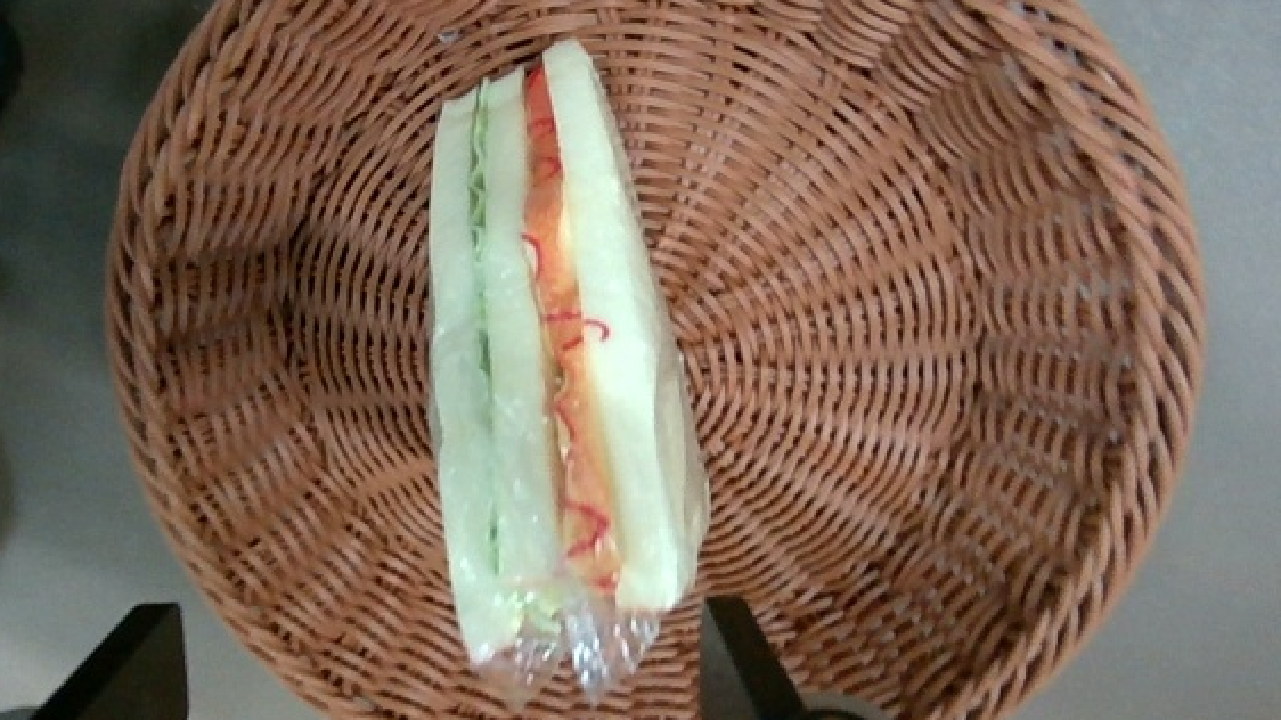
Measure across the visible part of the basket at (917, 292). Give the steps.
Physical span ~ 28.6 cm
Opposite edges: (129, 426), (1181, 187)
Span in the image = sqrt((1181 - 129)**2 + (426 - 187)**2) = 1079 px
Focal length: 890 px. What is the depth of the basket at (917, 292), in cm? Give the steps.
Depth = focal length * physical span / span in the image = 890 * 28.6 / 1079 = 23.6 cm
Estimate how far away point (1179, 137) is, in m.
0.25
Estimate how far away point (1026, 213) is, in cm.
23.2
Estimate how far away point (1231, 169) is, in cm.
25.3
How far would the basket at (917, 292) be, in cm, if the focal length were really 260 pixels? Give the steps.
Depth = focal length * physical span / span in the image = 260 * 28.6 / 1079 = 6.9 cm
